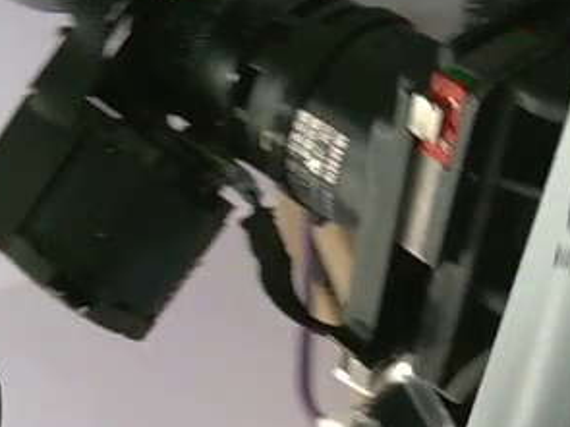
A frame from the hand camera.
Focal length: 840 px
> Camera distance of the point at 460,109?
It's about 16.9 centimetres away.
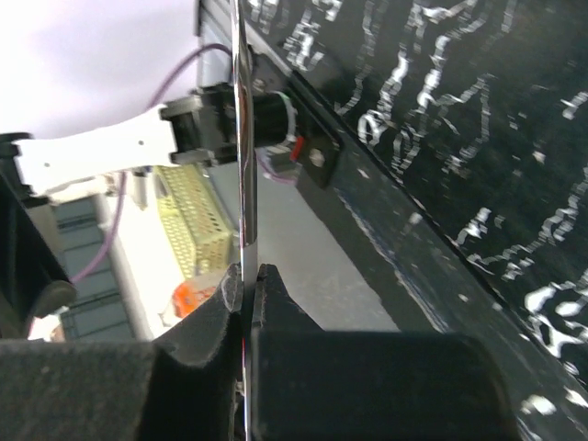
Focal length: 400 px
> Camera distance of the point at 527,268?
It's about 28.0 centimetres away.
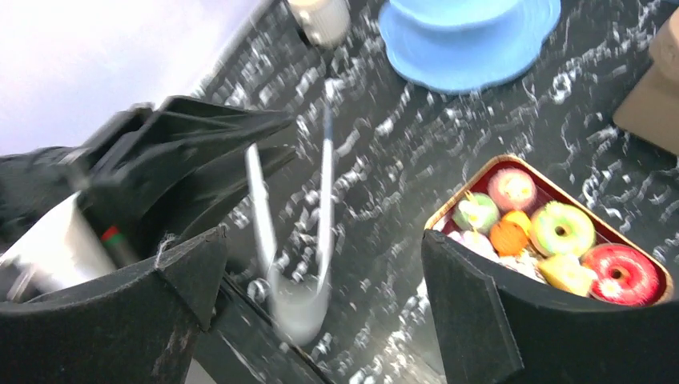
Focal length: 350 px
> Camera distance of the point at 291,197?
It's about 56.8 centimetres away.
